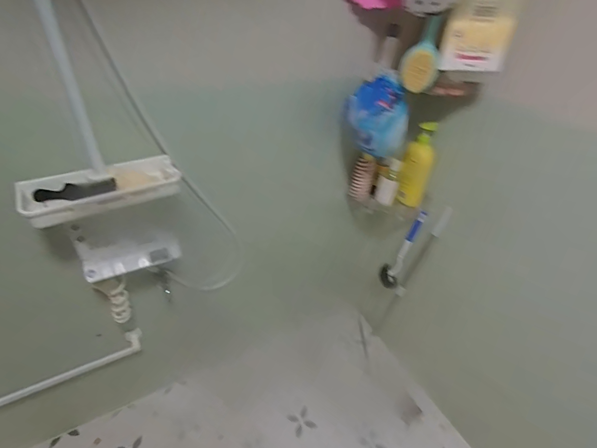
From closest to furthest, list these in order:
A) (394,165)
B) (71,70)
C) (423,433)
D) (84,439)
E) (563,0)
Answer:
1. (71,70)
2. (563,0)
3. (394,165)
4. (84,439)
5. (423,433)

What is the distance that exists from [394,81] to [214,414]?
132.3 centimetres

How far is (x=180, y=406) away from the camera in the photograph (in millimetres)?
1272

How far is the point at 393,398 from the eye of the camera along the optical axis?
137.3 cm

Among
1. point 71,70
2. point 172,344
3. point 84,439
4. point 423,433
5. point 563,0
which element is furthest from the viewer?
point 172,344

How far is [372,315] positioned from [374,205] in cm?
65.6

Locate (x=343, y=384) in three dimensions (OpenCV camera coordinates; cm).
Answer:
(19.7, 70.8, 142.1)

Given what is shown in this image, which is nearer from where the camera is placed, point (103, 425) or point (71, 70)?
point (71, 70)

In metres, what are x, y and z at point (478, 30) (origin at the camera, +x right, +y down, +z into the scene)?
(0.395, -0.425, 0.707)

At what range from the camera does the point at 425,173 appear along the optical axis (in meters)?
1.044

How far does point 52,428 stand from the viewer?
1.237 metres

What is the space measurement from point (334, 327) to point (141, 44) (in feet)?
4.424

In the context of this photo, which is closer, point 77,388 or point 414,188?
point 414,188

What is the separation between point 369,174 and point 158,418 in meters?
1.189

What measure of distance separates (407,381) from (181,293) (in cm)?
104.6

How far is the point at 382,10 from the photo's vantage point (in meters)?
0.774

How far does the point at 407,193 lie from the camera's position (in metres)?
1.070

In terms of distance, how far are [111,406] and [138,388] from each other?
0.396 feet

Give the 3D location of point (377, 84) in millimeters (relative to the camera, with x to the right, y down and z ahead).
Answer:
(202, -356, 823)

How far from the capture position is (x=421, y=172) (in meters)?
1.035

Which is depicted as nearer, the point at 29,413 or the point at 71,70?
the point at 71,70

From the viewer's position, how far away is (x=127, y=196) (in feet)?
2.081

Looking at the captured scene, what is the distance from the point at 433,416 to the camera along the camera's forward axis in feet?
4.279
